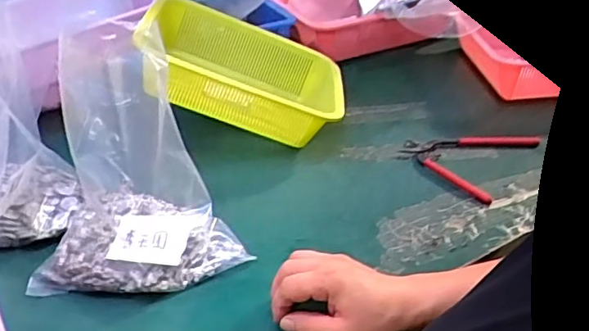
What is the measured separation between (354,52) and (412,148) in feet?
0.97

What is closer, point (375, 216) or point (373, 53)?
point (375, 216)

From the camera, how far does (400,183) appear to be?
26.68 inches

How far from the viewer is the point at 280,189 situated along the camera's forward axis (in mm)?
675

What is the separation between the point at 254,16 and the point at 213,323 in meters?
0.54

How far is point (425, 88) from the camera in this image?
2.886ft

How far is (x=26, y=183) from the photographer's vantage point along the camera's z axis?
2.125 feet

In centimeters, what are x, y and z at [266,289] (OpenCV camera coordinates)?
(-2.7, 11.7, 54.0)

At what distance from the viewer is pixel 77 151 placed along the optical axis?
538 millimetres

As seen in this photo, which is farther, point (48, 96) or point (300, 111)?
point (48, 96)

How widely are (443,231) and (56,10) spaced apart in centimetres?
64.4

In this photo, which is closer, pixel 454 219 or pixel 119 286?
pixel 119 286

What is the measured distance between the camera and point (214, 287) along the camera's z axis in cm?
54.4

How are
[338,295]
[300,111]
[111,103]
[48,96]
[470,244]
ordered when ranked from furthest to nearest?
[48,96] > [300,111] > [470,244] > [111,103] > [338,295]

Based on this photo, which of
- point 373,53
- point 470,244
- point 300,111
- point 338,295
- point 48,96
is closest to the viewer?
point 338,295

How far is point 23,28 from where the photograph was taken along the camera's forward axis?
0.88 metres

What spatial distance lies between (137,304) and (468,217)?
1.145 ft

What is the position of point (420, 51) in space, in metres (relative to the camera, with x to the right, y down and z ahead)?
(0.219, -0.199, 1.001)

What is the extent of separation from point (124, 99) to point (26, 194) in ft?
0.66

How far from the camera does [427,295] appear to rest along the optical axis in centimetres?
47.5

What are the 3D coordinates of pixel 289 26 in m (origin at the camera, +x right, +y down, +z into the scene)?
(-0.009, -0.224, 0.929)

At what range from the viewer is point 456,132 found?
2.516 ft

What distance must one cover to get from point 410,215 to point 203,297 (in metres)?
0.24
